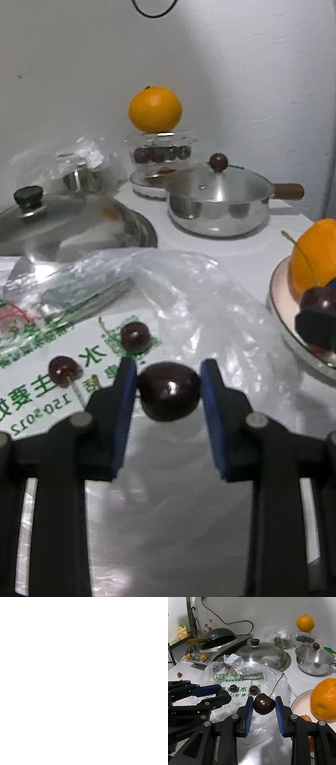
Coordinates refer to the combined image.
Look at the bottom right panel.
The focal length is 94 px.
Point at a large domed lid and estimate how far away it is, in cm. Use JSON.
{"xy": [262, 655], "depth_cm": 37.5}
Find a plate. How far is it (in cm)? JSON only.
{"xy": [302, 704], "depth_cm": 21.2}
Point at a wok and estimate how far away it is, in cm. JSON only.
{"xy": [222, 633], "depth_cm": 56.2}
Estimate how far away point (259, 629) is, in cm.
64.9
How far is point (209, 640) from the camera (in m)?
0.52
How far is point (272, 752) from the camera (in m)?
0.14
